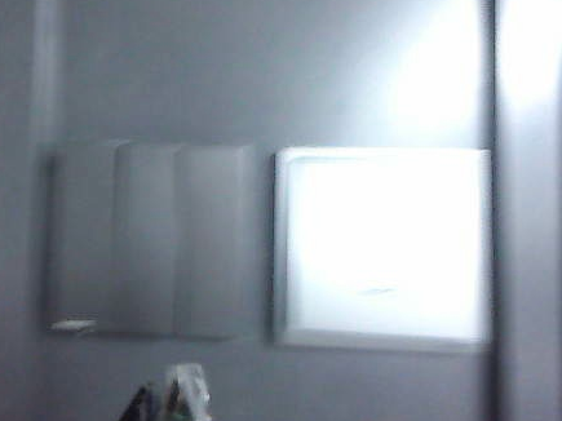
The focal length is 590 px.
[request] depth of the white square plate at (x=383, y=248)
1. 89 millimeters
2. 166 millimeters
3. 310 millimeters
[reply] 3
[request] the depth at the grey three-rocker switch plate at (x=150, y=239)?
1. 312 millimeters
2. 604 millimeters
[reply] 1
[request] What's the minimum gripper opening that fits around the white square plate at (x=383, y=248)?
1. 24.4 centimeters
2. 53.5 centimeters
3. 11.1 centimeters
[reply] 3
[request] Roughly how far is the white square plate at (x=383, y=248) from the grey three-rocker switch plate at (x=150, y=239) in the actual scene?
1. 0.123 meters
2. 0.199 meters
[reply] 1
